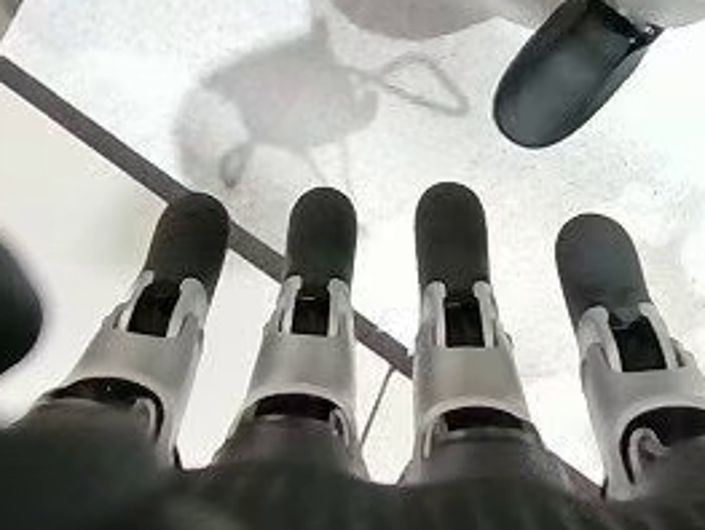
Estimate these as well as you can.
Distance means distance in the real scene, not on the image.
Question: I'm wondering how far pixel (668, 453) is from pixel (647, 103).
Answer: About 47.4 centimeters

Question: Guess how far pixel (390, 127) is from the lens.
Answer: About 54.0 centimeters

Question: Depth to pixel (655, 65), please.
Answer: About 51.6 centimeters

